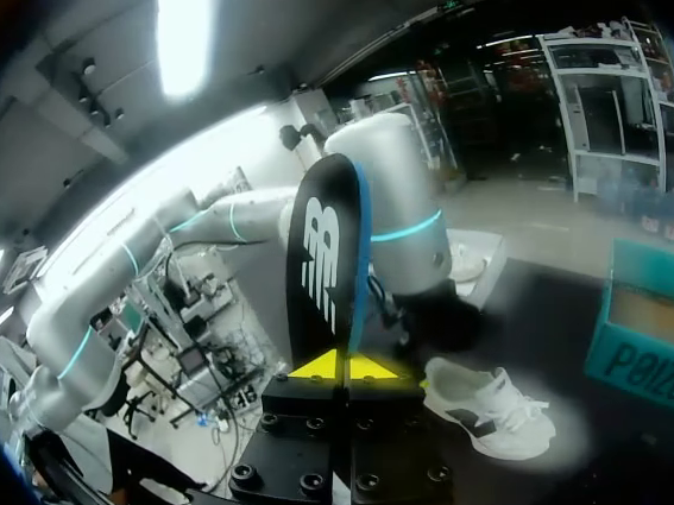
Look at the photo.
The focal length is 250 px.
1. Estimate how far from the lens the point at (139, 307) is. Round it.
1.6 m.
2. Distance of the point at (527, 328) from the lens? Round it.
0.4 m.
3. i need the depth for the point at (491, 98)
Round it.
3.2 m.
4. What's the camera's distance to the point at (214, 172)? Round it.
4.0 m.
